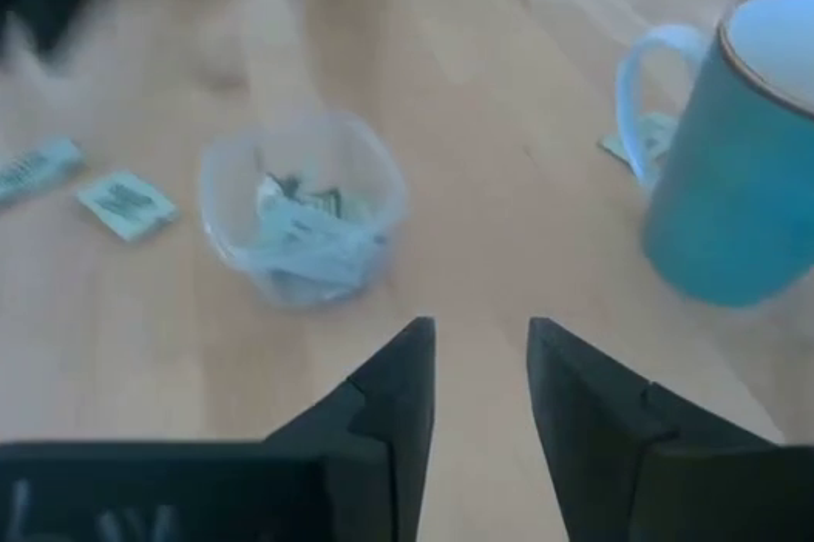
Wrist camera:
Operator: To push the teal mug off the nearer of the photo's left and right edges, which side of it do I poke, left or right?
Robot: left
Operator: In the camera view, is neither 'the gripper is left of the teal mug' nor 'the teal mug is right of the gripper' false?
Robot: yes
